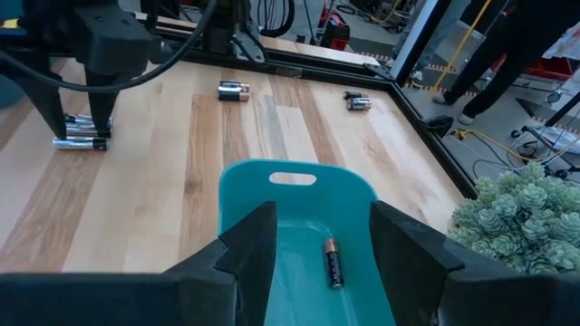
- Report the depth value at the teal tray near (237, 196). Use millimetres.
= 275
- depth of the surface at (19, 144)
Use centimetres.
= 30.7
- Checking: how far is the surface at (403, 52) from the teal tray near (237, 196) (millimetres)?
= 2554
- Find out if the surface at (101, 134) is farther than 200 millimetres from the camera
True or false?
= True.
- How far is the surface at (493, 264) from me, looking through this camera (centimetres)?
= 6.1
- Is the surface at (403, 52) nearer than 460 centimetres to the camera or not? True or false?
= True.
